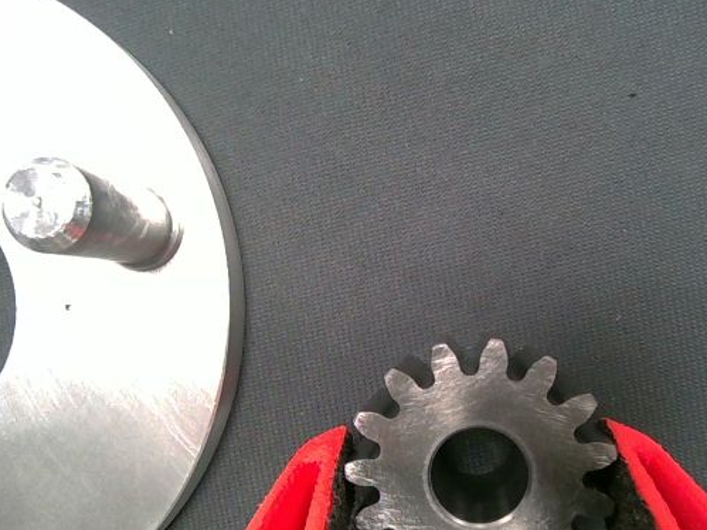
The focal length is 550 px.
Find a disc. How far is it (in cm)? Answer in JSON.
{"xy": [98, 394], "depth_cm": 10.5}
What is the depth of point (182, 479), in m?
0.104
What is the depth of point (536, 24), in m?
0.106
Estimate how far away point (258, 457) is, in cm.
11.0
